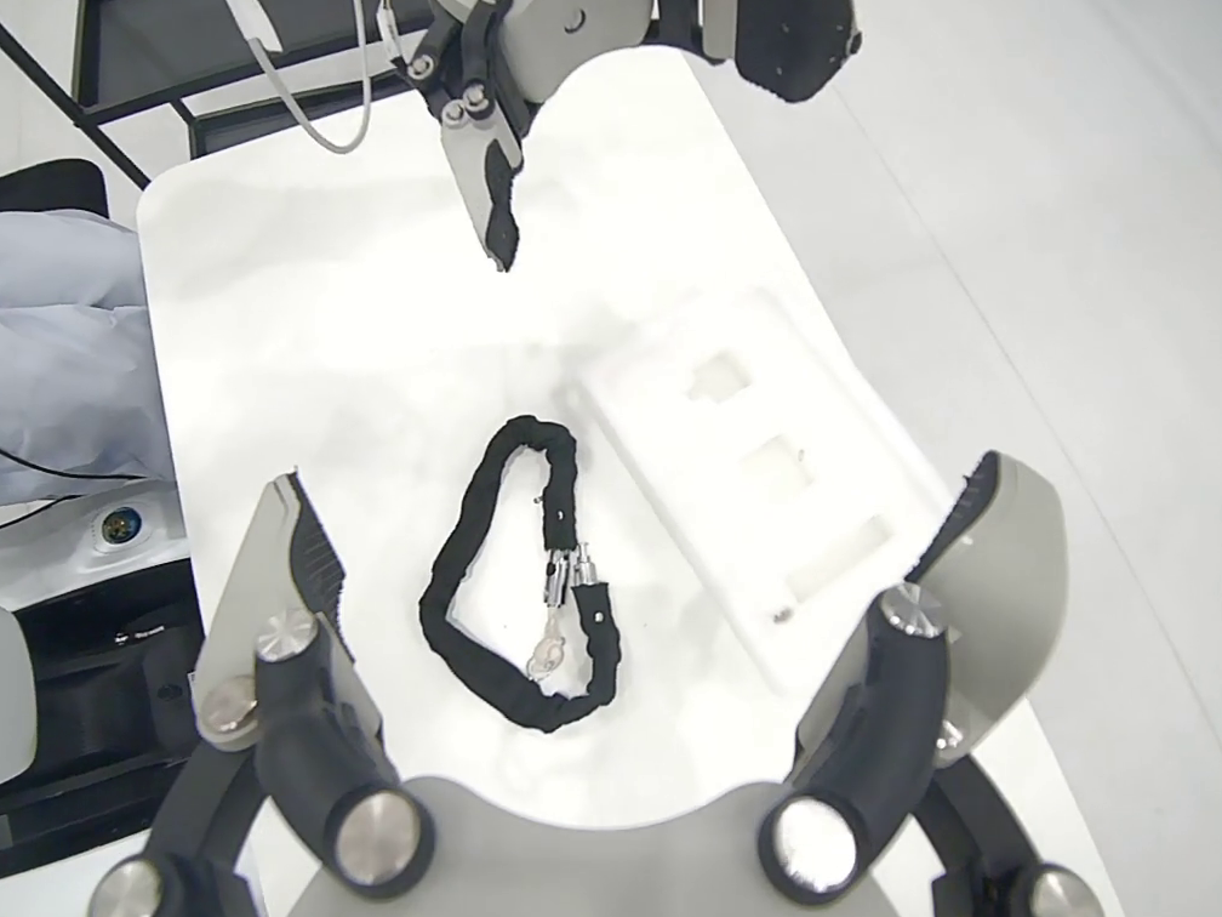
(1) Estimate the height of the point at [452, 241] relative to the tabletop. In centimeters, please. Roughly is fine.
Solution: 0 centimeters.
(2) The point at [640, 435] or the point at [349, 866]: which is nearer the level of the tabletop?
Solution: The point at [640, 435].
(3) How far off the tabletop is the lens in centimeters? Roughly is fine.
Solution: 48 centimeters.
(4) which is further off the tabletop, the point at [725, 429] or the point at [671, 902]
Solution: The point at [671, 902].
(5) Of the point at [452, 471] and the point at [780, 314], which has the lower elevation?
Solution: The point at [452, 471].
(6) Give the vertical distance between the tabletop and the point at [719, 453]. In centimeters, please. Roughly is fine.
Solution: 3 centimeters.
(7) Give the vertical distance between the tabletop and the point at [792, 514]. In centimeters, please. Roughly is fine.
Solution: 3 centimeters.
